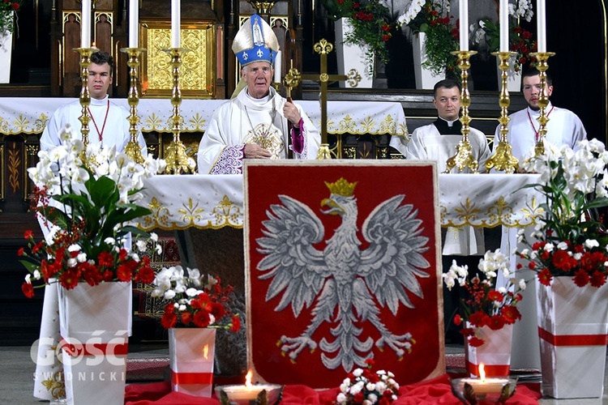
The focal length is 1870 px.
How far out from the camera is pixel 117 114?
11.8 meters

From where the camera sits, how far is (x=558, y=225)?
27.6ft

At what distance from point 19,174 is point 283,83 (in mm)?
2128

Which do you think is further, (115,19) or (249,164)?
(115,19)

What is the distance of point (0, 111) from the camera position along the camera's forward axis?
1305 centimetres

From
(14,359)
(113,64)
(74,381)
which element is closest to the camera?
(74,381)

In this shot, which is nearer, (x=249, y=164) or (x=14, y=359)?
(x=249, y=164)

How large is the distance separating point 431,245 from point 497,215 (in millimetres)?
380

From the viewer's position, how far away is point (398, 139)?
1382 cm

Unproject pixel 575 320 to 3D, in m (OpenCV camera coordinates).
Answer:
(1.21, 0.53, 8.33)

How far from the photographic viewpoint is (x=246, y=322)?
27.0ft

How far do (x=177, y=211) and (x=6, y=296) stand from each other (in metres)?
5.19

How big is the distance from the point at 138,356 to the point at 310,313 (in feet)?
9.78

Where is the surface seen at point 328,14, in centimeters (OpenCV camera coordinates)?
(21, -158, 1560)

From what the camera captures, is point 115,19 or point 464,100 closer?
point 464,100

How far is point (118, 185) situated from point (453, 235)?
16.8 ft

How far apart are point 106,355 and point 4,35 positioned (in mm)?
6908

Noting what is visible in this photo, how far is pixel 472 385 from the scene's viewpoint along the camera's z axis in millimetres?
7295

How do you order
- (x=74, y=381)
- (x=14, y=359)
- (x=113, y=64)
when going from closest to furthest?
(x=74, y=381), (x=14, y=359), (x=113, y=64)

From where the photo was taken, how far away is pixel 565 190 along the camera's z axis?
8.44 metres

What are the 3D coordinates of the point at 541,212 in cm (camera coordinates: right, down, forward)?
(110, 5, 863)

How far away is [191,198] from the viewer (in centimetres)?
828

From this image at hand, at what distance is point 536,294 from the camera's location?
9065mm
